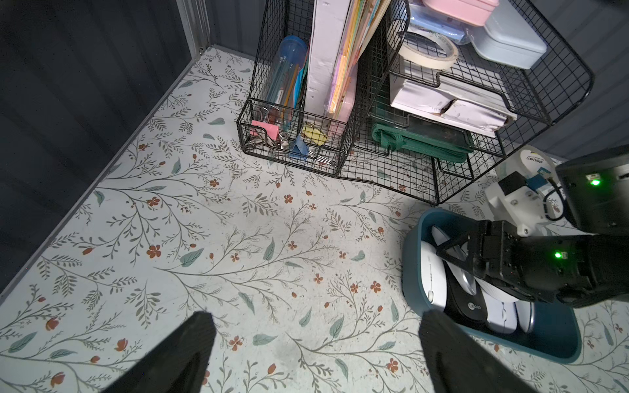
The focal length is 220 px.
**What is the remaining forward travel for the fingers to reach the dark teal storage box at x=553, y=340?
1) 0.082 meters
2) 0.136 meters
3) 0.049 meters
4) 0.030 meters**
2

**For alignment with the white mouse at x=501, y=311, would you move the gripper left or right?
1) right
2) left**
1

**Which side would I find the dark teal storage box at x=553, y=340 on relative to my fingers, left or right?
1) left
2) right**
2

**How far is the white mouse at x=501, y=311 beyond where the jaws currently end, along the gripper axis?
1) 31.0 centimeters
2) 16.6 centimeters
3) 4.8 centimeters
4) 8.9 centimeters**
2

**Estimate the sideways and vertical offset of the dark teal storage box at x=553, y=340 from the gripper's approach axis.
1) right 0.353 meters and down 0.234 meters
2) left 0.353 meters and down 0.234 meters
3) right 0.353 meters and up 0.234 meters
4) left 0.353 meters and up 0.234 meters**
1

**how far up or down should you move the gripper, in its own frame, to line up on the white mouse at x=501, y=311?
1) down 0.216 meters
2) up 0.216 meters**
1

